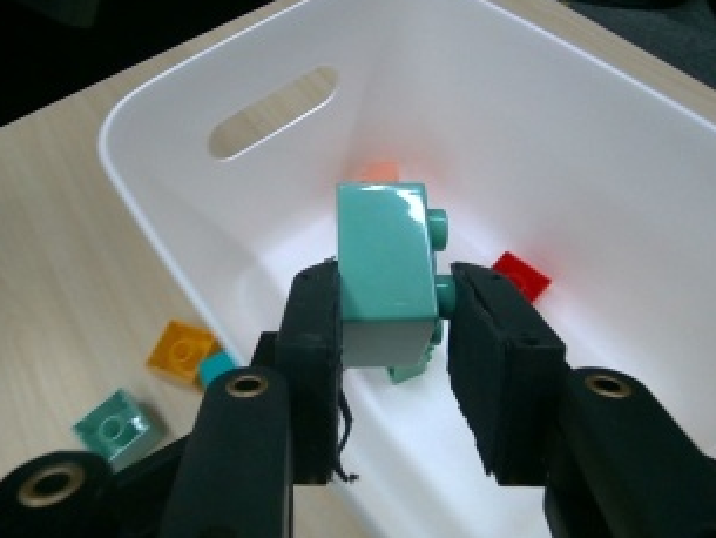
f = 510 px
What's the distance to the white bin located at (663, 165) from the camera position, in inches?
roughly 8.3 in
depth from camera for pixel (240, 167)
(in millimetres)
roughly 280 mm
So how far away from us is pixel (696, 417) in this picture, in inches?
roughly 9.7 in
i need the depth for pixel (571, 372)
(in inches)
roughly 2.8 in
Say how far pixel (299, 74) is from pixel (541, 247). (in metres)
roughly 0.168 m
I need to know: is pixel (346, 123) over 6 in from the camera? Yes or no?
yes
